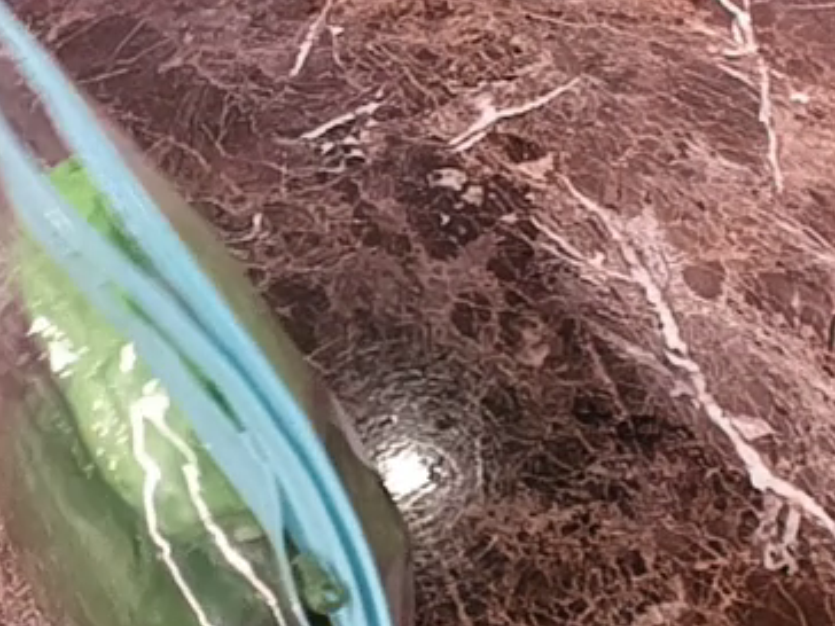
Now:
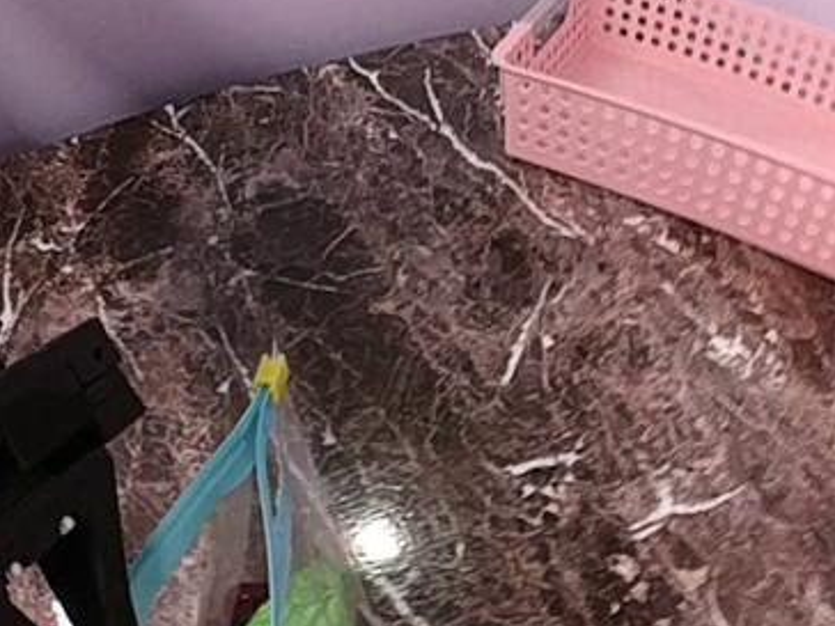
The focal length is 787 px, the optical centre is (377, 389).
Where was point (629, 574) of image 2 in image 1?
[457, 183]
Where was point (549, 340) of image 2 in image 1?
[338, 29]
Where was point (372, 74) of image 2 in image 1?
out of view
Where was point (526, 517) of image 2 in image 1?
[327, 168]
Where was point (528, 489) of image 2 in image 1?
[327, 146]
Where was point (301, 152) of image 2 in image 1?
out of view
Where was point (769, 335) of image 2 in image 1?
out of view
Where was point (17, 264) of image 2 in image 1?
out of view
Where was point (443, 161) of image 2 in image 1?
out of view
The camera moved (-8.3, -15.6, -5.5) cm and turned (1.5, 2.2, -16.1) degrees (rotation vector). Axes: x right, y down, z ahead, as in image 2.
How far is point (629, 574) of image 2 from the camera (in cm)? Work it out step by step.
Match in image 1: (457, 183)
Lens distortion: too large to triangulate
Estimated depth ≈ 36.8 cm
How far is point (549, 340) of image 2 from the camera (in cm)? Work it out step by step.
Match in image 1: (338, 29)
Lens distortion: too large to triangulate
Estimated depth ≈ 45.3 cm
